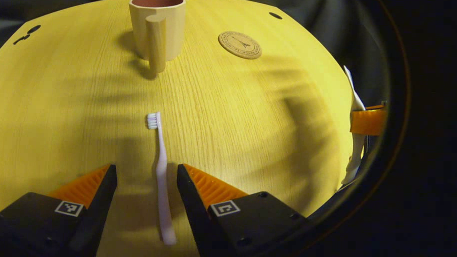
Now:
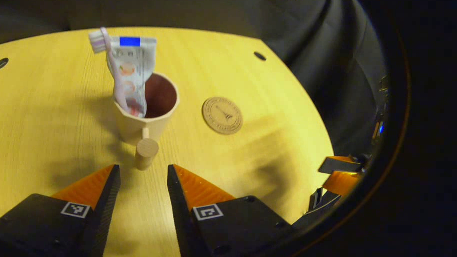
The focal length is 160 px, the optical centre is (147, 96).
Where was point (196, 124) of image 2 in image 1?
[213, 47]
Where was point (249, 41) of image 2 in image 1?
[265, 6]
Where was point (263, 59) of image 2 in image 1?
[280, 18]
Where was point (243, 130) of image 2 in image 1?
[264, 58]
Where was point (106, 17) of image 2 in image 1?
out of view
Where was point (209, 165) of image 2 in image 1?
[230, 79]
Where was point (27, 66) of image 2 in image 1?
[60, 26]
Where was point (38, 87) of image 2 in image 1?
[68, 34]
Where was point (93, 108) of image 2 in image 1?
[116, 39]
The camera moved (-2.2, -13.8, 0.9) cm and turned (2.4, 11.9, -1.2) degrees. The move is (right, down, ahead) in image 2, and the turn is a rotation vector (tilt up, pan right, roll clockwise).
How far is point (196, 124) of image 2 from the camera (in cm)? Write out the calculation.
Match in image 1: (213, 47)
Lens distortion: too large to triangulate
Depth ≈ 26.3 cm
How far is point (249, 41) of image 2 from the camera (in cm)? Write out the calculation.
Match in image 1: (265, 6)
Lens distortion: too large to triangulate
Depth ≈ 50.7 cm
